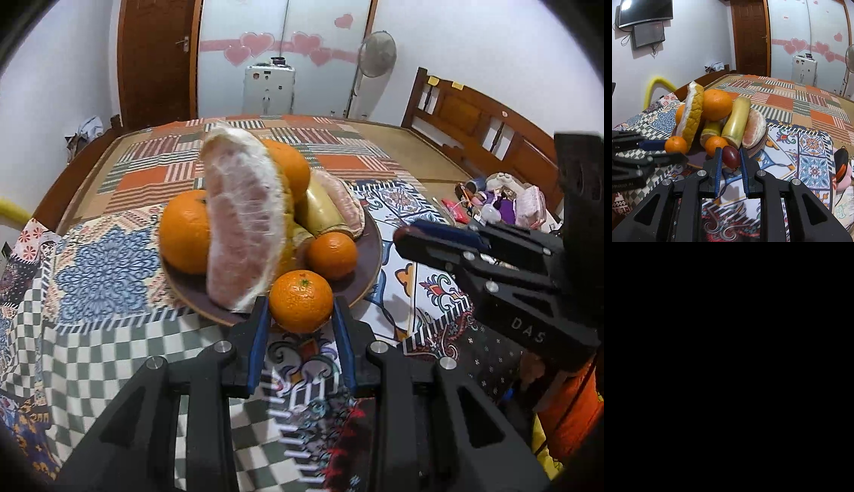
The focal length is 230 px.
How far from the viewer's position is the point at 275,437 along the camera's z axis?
0.099 m

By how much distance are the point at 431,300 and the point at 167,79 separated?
2.688 m

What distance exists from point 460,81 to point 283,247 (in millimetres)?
1586

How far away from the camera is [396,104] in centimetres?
149.7

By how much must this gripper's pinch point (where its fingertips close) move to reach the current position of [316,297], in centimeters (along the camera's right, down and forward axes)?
(0.6, -1.0, -2.6)

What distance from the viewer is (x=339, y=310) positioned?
102 mm

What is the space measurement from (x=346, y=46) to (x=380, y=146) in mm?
1402

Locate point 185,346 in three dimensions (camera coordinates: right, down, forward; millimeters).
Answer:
(-80, 70, 133)

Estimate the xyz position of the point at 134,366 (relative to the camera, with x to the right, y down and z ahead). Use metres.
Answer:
(-0.117, 0.084, 0.113)

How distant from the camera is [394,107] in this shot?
4.997ft

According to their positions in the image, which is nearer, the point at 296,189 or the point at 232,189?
the point at 232,189

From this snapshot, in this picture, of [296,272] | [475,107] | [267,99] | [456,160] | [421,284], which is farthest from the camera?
[267,99]

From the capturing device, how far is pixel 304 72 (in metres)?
1.614

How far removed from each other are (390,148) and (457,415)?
116.4cm

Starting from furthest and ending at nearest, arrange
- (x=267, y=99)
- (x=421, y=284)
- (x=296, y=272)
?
(x=267, y=99) > (x=421, y=284) > (x=296, y=272)

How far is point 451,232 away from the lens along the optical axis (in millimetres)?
130

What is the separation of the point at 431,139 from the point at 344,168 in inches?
39.22

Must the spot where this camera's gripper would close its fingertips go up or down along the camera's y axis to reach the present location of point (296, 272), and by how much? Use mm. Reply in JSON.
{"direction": "up", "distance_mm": 20}

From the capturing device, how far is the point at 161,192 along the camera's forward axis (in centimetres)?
54.3

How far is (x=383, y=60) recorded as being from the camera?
4.121 ft

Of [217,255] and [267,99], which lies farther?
[267,99]

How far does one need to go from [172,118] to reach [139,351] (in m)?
2.638

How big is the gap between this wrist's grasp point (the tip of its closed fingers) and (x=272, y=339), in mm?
40

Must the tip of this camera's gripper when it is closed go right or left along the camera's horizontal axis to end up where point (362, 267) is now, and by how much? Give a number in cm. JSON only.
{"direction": "right", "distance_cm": 4.8}

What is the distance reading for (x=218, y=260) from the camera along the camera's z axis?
13.2 cm

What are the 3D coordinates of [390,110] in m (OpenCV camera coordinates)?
(0.715, -1.091, 1.582)
